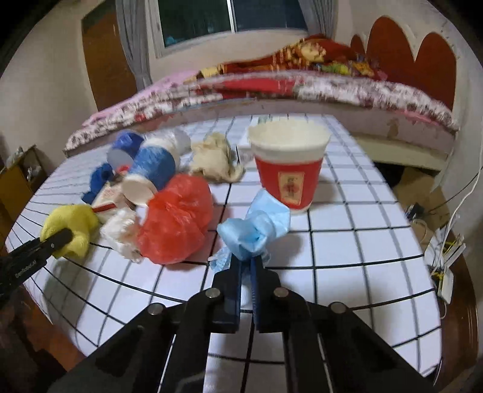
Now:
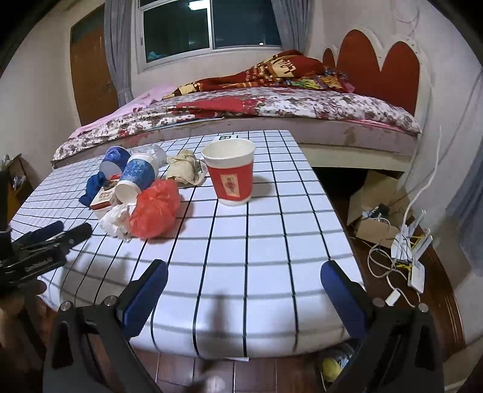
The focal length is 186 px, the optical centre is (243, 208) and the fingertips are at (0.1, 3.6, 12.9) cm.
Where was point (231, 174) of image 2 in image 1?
[295, 172]
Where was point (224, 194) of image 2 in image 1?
[279, 199]
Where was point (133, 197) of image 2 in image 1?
[146, 199]
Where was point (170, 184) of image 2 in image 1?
[197, 183]
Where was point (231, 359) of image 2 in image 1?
out of view
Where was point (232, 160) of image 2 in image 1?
[297, 154]
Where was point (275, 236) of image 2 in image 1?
[352, 267]
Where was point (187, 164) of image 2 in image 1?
[220, 151]
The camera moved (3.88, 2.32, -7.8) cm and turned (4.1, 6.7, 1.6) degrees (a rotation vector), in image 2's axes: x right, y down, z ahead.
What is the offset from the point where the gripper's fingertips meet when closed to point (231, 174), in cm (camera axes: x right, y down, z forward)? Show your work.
Match in image 1: (295, 172)
Lens distortion: small
Corrected for the turn = (295, 172) rotated by (-4.1, -6.7, -1.6) degrees = (271, 185)
Parallax in x = 271 - 231 = 40 px
Pixels from centre = 271 - 243 = 28 px
Depth = (focal length * move right - pixels from centre * move ahead) / parallax = (186 * 3.88 - 28 * (-7.8)) / 40 = (721.68 - (-218.4)) / 40 = 940.08 / 40 = 23.5 cm
Right of the camera = (x - centre x) * depth / focal length = (231 - 243) * 23.5 / 186 = -1.5 cm
Down from the camera = (y - centre y) * depth / focal length = (174 - 208) * 23.5 / 186 = -4.3 cm
From the fingertips = (right, down, depth) - fingertips = (-1.5, -4.3, 23.5) - (0.1, 3.6, 12.9) = (-1.6, -7.9, 10.6) cm
Between the fingers? no
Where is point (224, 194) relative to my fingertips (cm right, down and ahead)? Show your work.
Match in image 1: (279, 199)
Lens distortion: small
Corrected for the turn = (279, 199) rotated by (-4.1, -6.7, -1.6) degrees = (257, 212)
Parallax in x = 257 - 224 = 33 px
Pixels from centre = 257 - 243 = 14 px
Depth = (focal length * move right - pixels from centre * move ahead) / parallax = (186 * 3.88 - 14 * (-7.8)) / 33 = (721.68 - (-109.2)) / 33 = 830.88 / 33 = 25.2 cm
Right of the camera = (x - centre x) * depth / focal length = (224 - 243) * 25.2 / 186 = -2.6 cm
Down from the camera = (y - centre y) * depth / focal length = (194 - 208) * 25.2 / 186 = -1.9 cm
From the fingertips = (right, down, depth) - fingertips = (-2.6, -1.9, 25.2) - (0.1, 3.6, 12.9) = (-2.7, -5.5, 12.3) cm
Between the fingers? no
